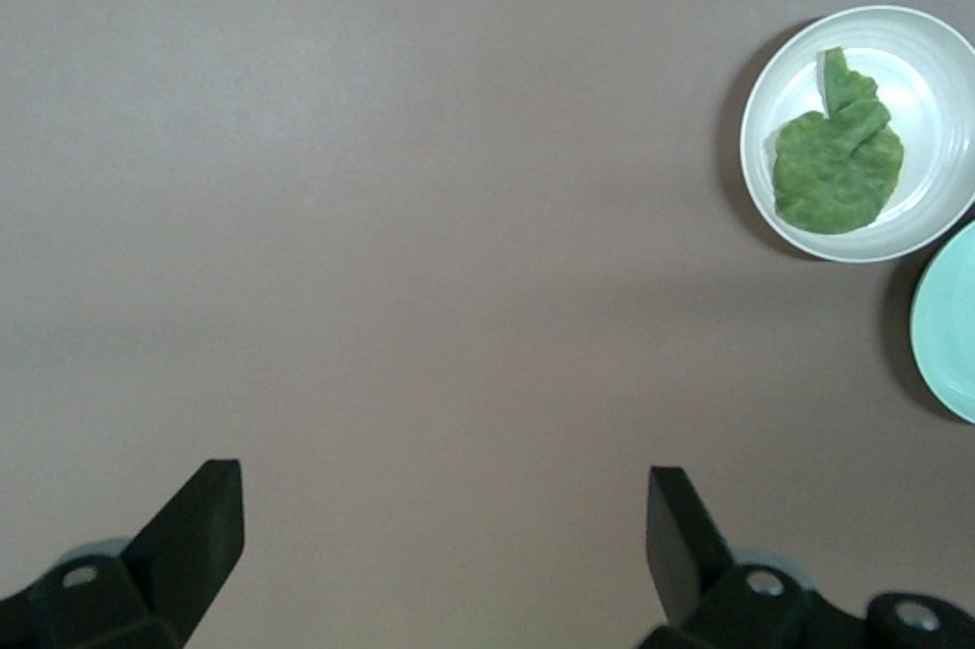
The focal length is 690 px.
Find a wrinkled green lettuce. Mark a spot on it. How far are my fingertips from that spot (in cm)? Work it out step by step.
Where the fingertips would meet: at (446, 499), depth ≈ 16.4 cm
Wrinkled green lettuce: at (837, 164), depth ≈ 54.1 cm
Forward = object depth - fingertip depth = 54.1 - 16.4 = 37.7 cm
Right of the fingertips ≈ 28.5 cm
Down from the fingertips ≈ -12.1 cm
Straight-line distance = √(forward² + right² + down²) = √(37.7² + 28.5² + (-12.1)²) = 48.8 cm
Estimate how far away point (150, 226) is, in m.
0.582
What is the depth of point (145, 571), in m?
0.113
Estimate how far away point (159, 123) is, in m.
0.567
